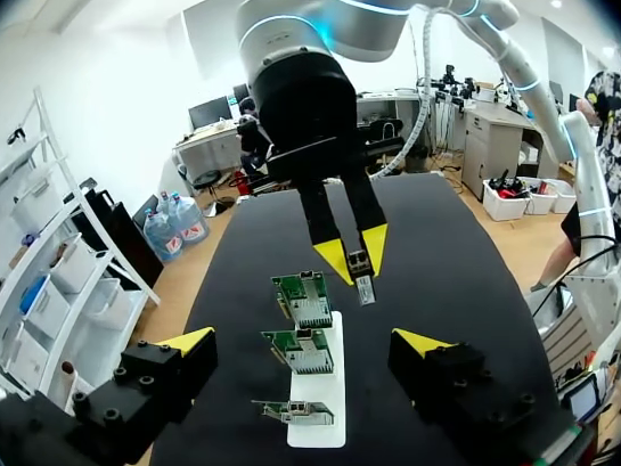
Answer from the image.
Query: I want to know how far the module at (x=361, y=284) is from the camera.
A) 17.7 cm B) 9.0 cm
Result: A)
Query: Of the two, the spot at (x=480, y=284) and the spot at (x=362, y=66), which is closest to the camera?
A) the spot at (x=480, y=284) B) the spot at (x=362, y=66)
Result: A)
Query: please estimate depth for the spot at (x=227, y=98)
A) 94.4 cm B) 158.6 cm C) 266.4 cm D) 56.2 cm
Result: C)
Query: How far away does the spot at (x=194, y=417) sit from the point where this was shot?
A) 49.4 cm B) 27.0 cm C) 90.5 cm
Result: B)
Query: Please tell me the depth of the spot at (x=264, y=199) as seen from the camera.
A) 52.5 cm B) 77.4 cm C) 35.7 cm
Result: B)
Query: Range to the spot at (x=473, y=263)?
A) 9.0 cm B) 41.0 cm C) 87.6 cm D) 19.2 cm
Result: B)
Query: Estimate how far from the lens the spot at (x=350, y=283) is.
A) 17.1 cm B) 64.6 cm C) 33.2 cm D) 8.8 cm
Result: A)
